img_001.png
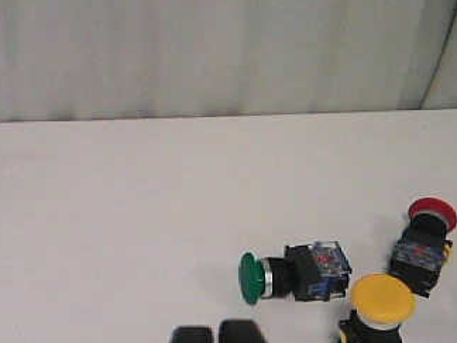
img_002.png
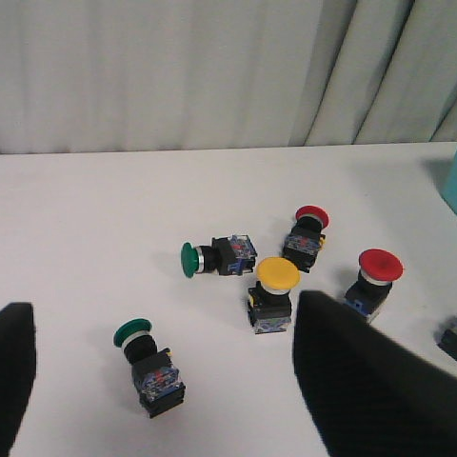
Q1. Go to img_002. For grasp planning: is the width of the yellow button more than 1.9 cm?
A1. Yes

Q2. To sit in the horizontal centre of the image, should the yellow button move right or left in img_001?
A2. Left

